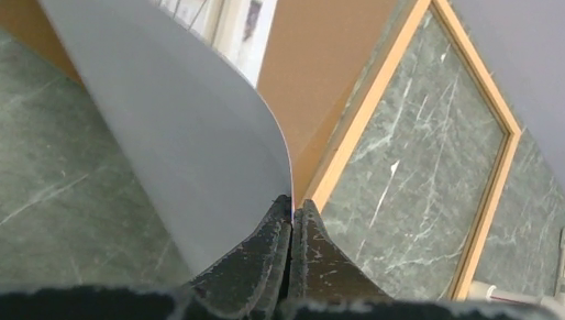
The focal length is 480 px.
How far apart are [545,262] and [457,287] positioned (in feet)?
1.120

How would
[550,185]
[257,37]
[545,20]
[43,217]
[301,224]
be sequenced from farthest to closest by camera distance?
[550,185], [545,20], [257,37], [43,217], [301,224]

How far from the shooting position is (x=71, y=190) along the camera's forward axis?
14.25 inches

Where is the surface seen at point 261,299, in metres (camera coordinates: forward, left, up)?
(0.074, 0.003, -0.022)

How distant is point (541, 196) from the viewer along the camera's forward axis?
2.896ft

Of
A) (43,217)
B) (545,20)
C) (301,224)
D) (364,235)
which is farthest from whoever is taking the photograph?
(545,20)

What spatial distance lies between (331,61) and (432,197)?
0.857 feet

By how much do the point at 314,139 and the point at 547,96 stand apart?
1.592 ft

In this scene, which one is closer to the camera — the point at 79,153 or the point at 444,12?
the point at 79,153

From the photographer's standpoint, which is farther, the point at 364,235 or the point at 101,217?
the point at 364,235

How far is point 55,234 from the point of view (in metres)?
0.355

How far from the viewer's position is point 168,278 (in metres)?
0.410

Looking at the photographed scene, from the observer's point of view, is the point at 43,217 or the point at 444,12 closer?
the point at 43,217

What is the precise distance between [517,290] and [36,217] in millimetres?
789

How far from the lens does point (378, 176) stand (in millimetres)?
580

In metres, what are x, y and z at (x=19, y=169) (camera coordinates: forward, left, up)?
(0.341, 0.181, -0.007)

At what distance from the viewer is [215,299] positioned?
0.074 m

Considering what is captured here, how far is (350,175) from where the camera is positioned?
54.8 cm

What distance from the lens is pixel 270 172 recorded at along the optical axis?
18.0 cm

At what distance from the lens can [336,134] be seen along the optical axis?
519 millimetres

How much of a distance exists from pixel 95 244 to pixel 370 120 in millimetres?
338

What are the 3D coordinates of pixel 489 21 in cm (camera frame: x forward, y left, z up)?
(68.9, -31.3, 20.9)

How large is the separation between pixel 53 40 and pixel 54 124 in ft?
0.200
